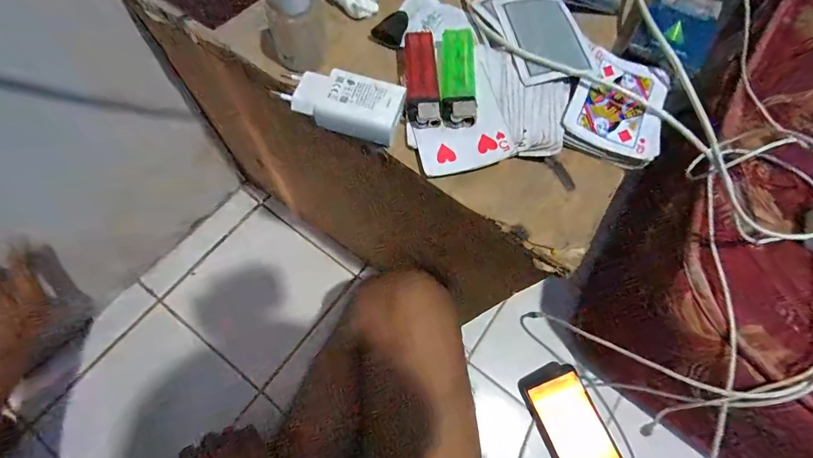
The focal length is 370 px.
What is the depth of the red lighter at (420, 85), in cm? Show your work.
Edges: (418, 31), (425, 127)
True size ≈ 6.9 cm
Size in pixels = sqrt((425 - 418)^2 + (127 - 31)^2) = 96 px
Distance from the camera = focal length * true size / size in pixels = 370 * 6.9 / 96 = 26.6 cm
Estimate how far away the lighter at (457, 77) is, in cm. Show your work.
Edges: (455, 28), (458, 127)
True size ≈ 7.1 cm
Size in pixels = sqrt((458 - 455)^2 + (127 - 28)^2) = 99 px
Distance from the camera = focal length * true size / size in pixels = 370 * 7.1 / 99 = 26.5 cm
